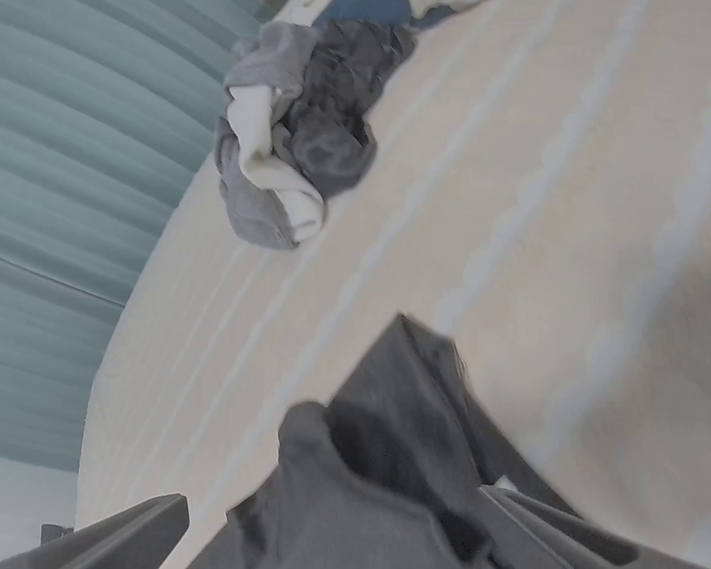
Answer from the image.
Report the depth difference of the spot at pixel <363, 133> with respect to the spot at pixel <307, 541>.
1. 8.6 centimeters
2. 16.5 centimeters
2
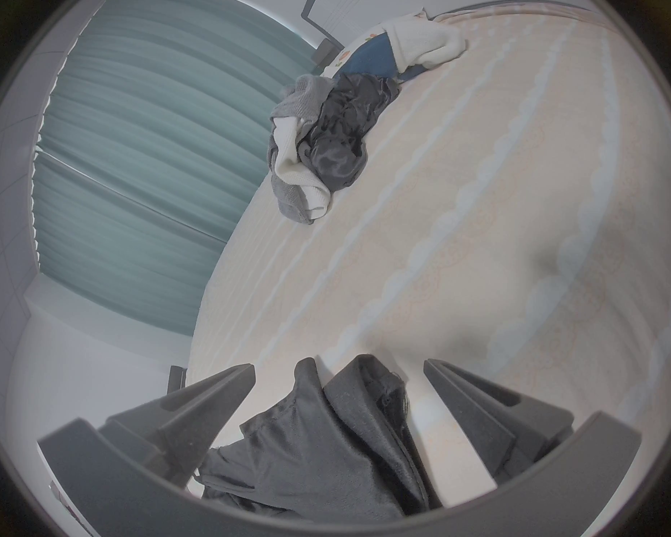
Report the depth difference of the spot at pixel <298, 119> with respect to the spot at pixel <331, 330>.
1. 4.5 centimeters
2. 8.6 centimeters
3. 2.4 centimeters
4. 1.3 centimeters
1
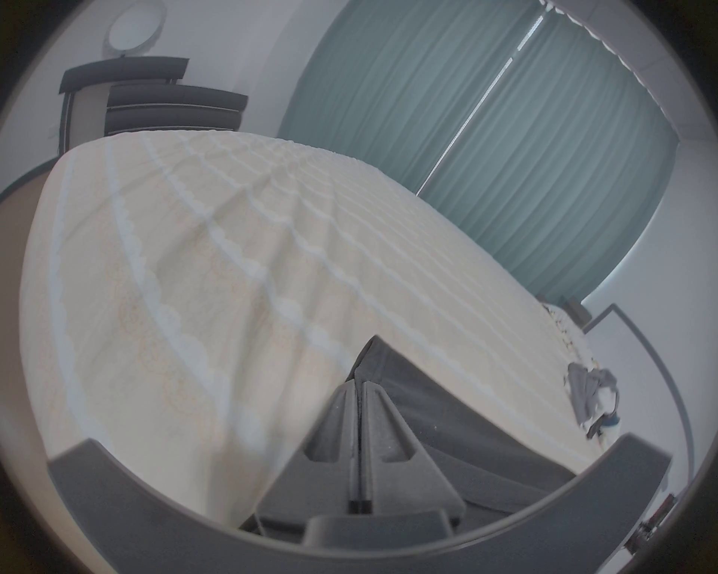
Report the depth difference of the spot at pixel <451, 207> with respect to the spot at pixel <436, 348>.
1. 115.2 centimeters
2. 58.7 centimeters
1
